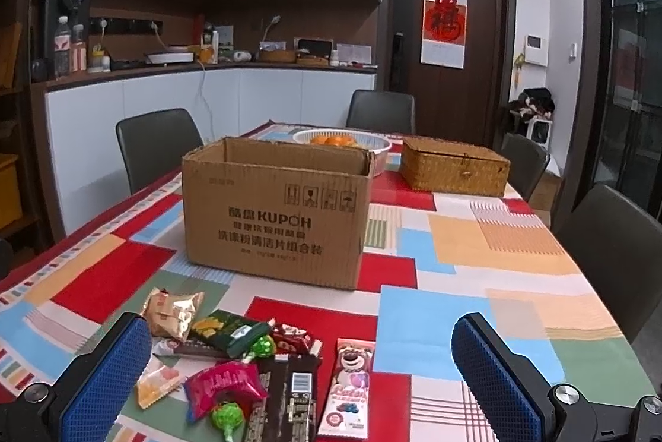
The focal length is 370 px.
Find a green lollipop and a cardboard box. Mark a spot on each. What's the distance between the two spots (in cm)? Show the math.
Green lollipop: at (229, 417), depth: about 25.1 cm
Cardboard box: at (282, 211), depth: about 42.6 cm
Gap in the image plane: about 16.4 cm
Depth gap = 42.6 - 25.1 = 17.5 cm
Distance = sqrt(gap in the image plane^2 + depth gap^2) = sqrt(16.4^2 + 17.5^2) = 24.0 cm
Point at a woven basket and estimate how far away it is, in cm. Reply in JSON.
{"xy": [433, 165], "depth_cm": 79.5}
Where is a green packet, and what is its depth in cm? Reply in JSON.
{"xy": [229, 331], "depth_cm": 32.9}
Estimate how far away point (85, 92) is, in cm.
107.7
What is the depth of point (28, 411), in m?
0.055
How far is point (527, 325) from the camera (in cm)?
37.8
